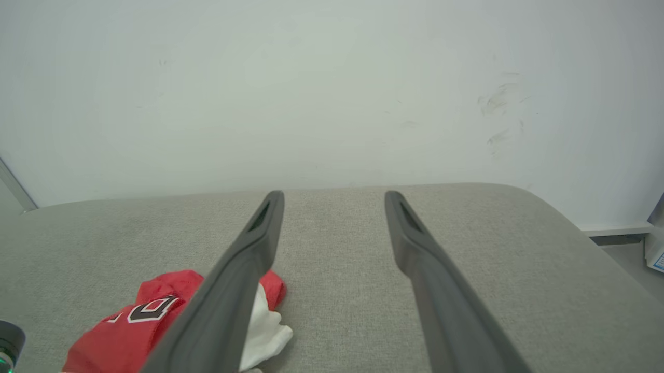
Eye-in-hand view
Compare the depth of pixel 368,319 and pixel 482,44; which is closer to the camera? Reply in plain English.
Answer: Looks like pixel 368,319.
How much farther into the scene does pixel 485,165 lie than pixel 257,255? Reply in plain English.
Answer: I'd say 55 centimeters.
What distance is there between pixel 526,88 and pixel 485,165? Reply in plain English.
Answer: About 19 centimeters.
